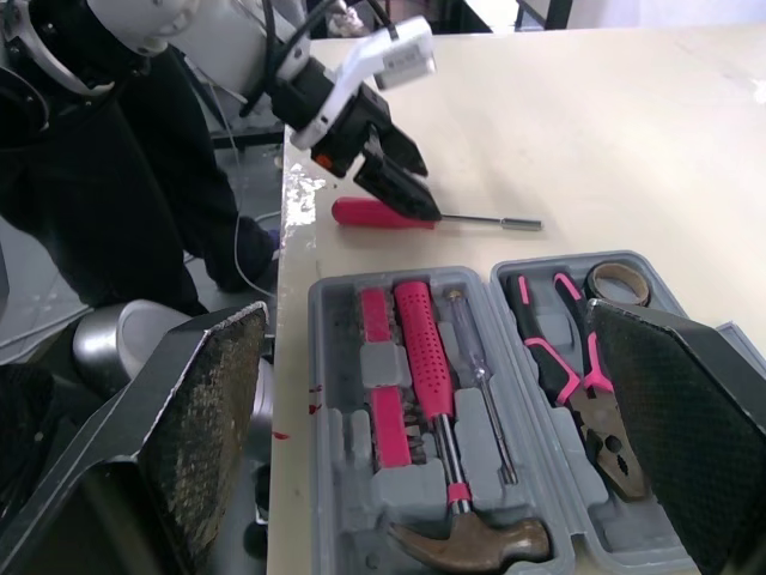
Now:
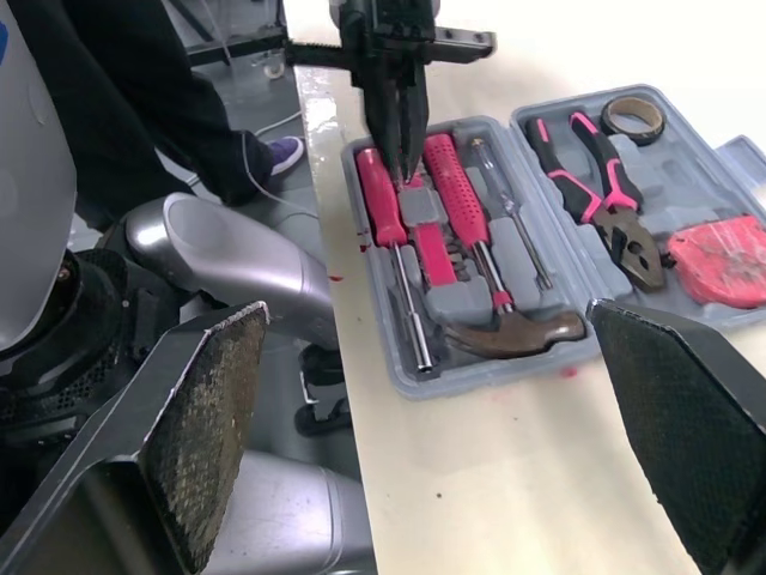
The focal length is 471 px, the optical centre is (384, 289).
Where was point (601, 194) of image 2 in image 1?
[580, 372]
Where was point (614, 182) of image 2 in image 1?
[594, 360]
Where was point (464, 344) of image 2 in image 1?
[408, 549]
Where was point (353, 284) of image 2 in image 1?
[297, 448]
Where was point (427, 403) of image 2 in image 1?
out of view
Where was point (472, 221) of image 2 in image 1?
[436, 388]
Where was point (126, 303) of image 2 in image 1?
[39, 436]
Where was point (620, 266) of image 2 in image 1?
[596, 466]
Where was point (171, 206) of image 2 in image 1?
[128, 316]
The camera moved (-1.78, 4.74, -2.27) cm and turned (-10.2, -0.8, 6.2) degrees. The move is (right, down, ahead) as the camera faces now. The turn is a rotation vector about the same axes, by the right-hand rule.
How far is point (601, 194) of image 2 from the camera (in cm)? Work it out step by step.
Same point in image 1: (580, 372)
Lens distortion: small
Corrected for the turn = (580, 372) rotated by (10.2, 0.8, -6.2) degrees = (589, 266)
Disparity in y = 266 - 194 = 72 px
Pixels from centre = 266 - 289 = -23 px
Depth = (focal length * move down - pixels from centre * move ahead) / disparity = (471 * 4.74 - (-23) * (-2.27)) / 72 = (2232.54 - 52.21) / 72 = 2180.33 / 72 = 30.3 cm
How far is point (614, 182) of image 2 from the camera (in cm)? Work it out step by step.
Same point in image 1: (594, 360)
Lens distortion: small
Corrected for the turn = (594, 360) rotated by (10.2, 0.8, -6.2) degrees = (602, 253)
Disparity in y = 253 - 182 = 71 px
Pixels from centre = 253 - 289 = -36 px
Depth = (focal length * move down - pixels from centre * move ahead) / disparity = (471 * 4.74 - (-36) * (-2.27)) / 71 = (2232.54 - 81.72) / 71 = 2150.82 / 71 = 30.3 cm
